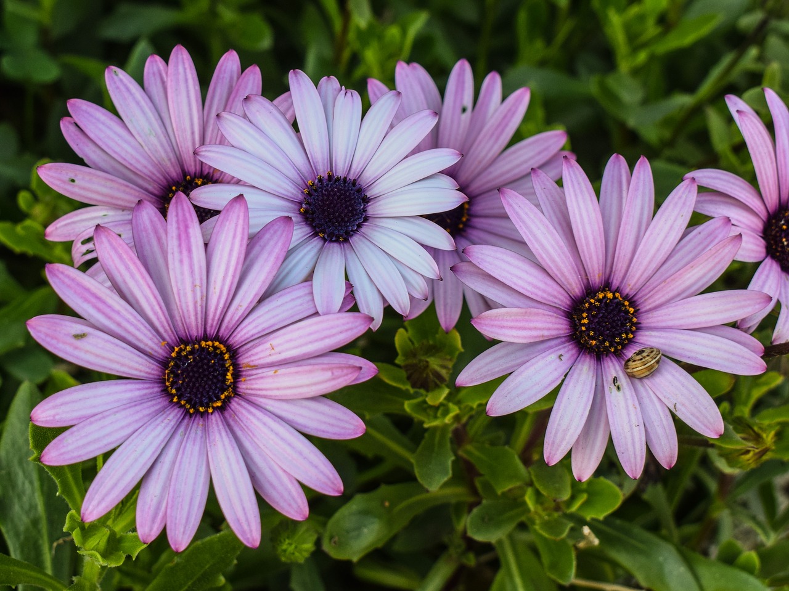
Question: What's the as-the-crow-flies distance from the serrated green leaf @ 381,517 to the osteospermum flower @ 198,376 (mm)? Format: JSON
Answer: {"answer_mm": 60}

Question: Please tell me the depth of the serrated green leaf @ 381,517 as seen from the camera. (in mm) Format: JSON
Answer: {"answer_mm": 247}

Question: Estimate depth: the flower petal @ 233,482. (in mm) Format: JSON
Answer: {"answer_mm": 201}

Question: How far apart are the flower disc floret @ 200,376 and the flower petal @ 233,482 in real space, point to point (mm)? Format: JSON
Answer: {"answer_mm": 23}

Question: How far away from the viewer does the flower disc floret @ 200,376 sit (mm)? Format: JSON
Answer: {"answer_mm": 212}

